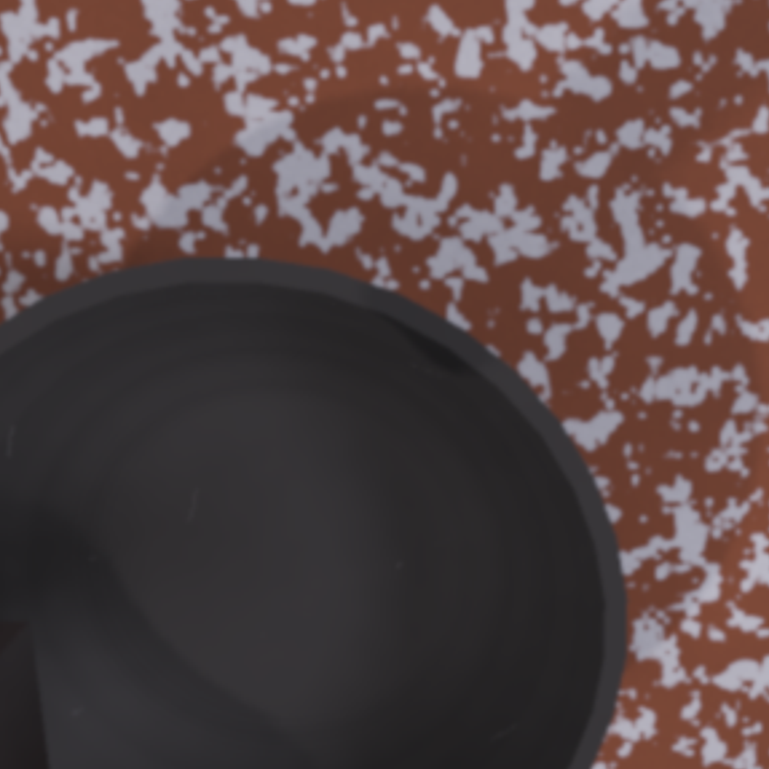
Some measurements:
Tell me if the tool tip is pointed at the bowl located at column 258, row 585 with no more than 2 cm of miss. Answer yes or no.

no

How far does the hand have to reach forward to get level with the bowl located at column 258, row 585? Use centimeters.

6.1 cm

